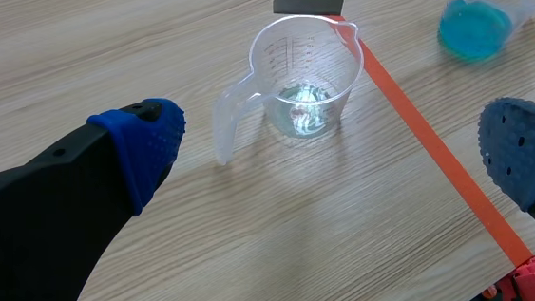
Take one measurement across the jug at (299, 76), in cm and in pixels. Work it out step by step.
Physical span ≈ 12.3 cm
Opposite edges: (215, 102), (362, 58)
Span in pixels = √((362 − 215)² + (102 − 58)²) = 153 px
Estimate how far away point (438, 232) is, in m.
0.32
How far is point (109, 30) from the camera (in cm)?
43.4
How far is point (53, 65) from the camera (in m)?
0.41
